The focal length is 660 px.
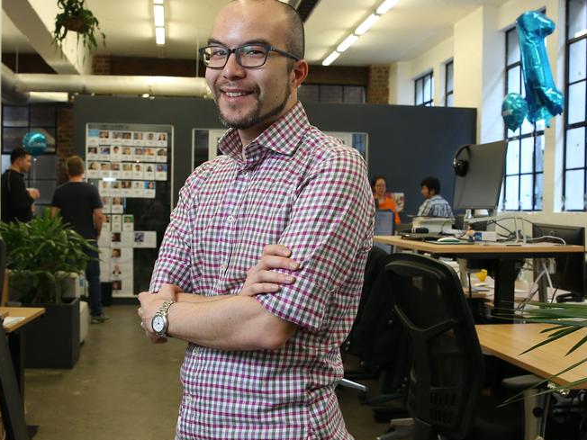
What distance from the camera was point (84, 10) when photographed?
5.73 m

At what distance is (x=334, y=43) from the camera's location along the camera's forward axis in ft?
35.7

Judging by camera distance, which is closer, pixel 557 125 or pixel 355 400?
pixel 355 400

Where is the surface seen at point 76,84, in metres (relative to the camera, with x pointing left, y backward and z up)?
(3.56, -10.45, 2.23)

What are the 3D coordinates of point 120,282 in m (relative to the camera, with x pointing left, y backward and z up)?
(2.10, -7.85, -0.75)

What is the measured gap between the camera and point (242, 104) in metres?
1.13

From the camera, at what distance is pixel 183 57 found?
12643 millimetres

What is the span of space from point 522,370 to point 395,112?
6.40 metres

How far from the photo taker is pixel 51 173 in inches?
508

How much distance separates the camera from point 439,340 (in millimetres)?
2577

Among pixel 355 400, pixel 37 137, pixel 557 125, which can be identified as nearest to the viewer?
pixel 355 400

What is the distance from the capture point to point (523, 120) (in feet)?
24.8

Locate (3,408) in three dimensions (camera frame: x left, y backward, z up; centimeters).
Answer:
(119, -266, -77)

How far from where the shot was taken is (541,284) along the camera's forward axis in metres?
4.21

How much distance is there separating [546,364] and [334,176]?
1.59 meters

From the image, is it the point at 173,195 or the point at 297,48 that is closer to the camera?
the point at 297,48

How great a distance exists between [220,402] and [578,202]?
7.60 metres

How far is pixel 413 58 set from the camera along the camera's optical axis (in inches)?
489

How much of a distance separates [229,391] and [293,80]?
551mm

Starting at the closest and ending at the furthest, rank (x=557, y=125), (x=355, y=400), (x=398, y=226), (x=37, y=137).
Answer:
(x=355, y=400)
(x=398, y=226)
(x=557, y=125)
(x=37, y=137)

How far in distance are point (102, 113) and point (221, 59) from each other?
7.09 metres

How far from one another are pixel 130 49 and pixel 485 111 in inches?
255

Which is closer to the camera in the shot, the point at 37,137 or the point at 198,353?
the point at 198,353
